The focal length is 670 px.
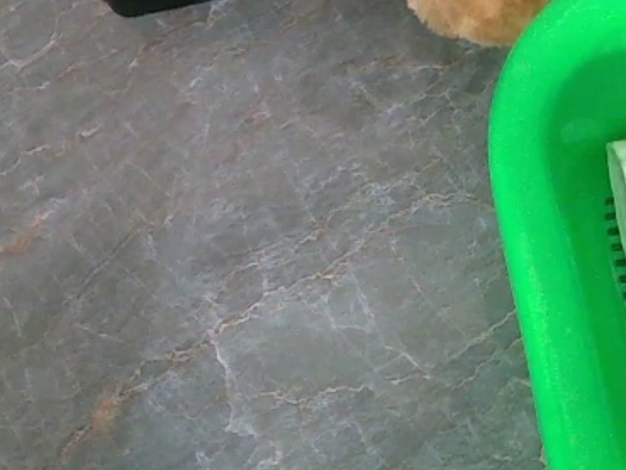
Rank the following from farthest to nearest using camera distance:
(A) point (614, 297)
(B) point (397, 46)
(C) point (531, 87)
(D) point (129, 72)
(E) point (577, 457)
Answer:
(D) point (129, 72) > (B) point (397, 46) > (A) point (614, 297) > (C) point (531, 87) > (E) point (577, 457)

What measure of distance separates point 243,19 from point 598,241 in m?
0.20

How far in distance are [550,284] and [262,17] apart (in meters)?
0.21

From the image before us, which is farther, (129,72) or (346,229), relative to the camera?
(129,72)

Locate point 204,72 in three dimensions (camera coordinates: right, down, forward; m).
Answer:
(-0.056, -0.084, 0.337)

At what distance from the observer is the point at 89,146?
343 mm

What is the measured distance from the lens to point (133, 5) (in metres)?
0.34

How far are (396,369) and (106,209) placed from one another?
0.533 feet

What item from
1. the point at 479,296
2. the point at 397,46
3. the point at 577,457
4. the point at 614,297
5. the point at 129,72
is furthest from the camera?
the point at 129,72

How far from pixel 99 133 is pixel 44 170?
3.5 centimetres

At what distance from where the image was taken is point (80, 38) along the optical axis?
0.36 metres

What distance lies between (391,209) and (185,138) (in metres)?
0.11

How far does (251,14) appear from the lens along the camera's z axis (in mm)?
338

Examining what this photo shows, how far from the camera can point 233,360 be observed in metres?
0.30

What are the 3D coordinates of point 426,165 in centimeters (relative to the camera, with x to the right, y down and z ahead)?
(5.2, -3.2, 30.2)

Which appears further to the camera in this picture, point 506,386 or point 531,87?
point 506,386

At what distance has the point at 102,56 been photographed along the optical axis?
35.3 cm

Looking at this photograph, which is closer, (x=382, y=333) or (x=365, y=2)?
(x=382, y=333)

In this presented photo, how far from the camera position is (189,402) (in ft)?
0.99

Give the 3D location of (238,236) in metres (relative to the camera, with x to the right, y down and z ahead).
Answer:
(-0.035, 0.000, 0.314)

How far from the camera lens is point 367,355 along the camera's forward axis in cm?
29.0

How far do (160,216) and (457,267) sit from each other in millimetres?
144

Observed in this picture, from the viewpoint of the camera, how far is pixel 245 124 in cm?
32.6
